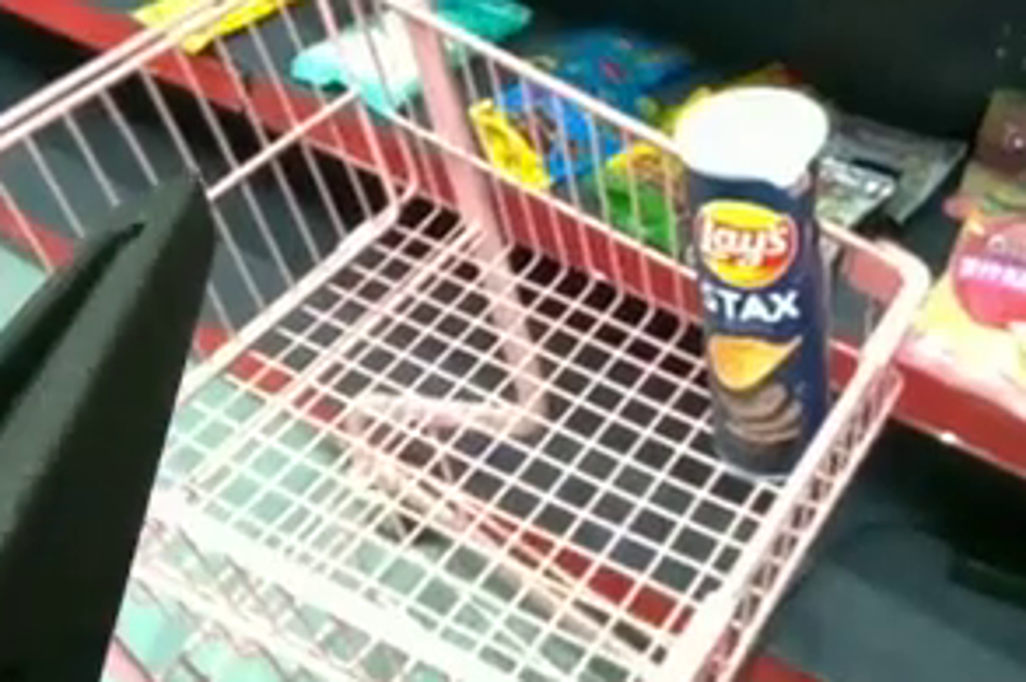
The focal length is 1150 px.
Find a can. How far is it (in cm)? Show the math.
Location: (751, 327)
Edges: (697, 282), (827, 280)
Size in the image = √((827 − 697)² + (282 − 280)²) = 130 px
Actual size ≈ 6.0 cm
Depth = focal length × actual size ÷ size in the image = 1150 × 6.0 ÷ 130 = 53.1 cm
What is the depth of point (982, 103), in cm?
97.8
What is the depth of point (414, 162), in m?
0.92
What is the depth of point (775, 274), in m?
0.53
